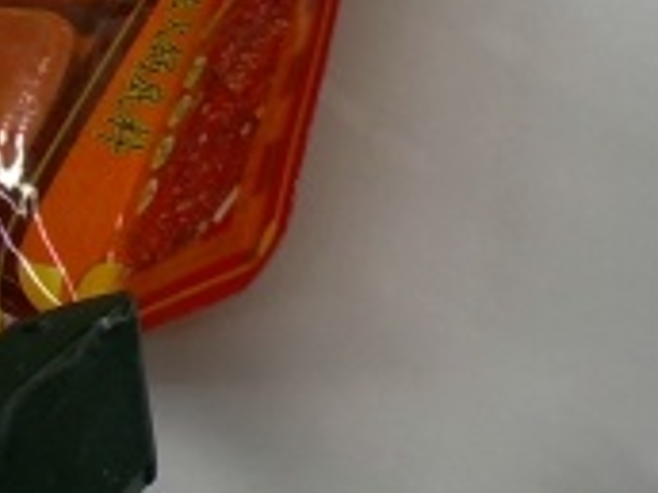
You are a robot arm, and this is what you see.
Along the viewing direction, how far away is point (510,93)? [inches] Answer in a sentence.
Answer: Point (510,93) lies at roughly 7.9 inches from the camera.
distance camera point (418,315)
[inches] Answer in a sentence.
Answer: Along the camera's viewing axis, point (418,315) is 6.7 inches out.
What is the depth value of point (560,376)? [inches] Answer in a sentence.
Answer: The distance between the lens and point (560,376) is 6.1 inches.
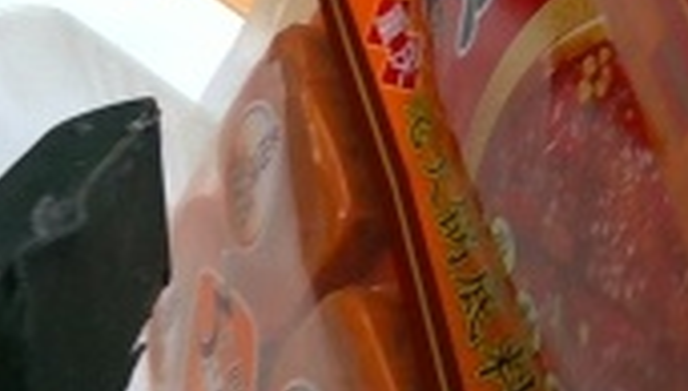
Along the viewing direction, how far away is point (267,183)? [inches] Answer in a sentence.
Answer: Point (267,183) lies at roughly 8.0 inches from the camera.
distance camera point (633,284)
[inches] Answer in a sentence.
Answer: Along the camera's viewing axis, point (633,284) is 3.8 inches out.
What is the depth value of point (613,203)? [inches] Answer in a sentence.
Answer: The distance between the lens and point (613,203) is 3.9 inches.
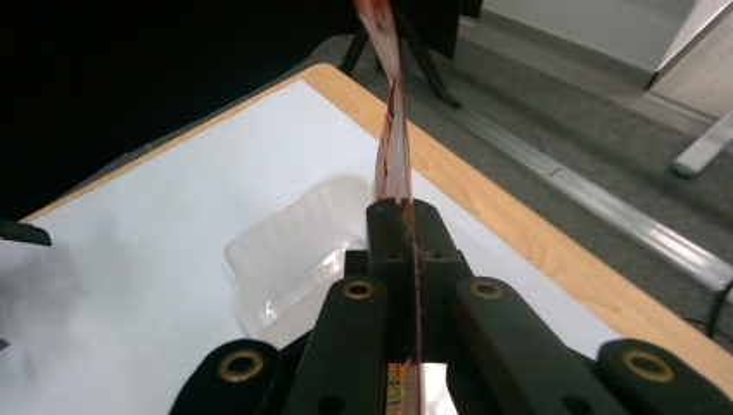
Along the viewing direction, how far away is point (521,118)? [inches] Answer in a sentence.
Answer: Point (521,118) lies at roughly 54.4 inches from the camera.
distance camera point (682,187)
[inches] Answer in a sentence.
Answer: Along the camera's viewing axis, point (682,187) is 44.9 inches out.
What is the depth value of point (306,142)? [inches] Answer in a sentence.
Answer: The distance between the lens and point (306,142) is 18.8 inches.
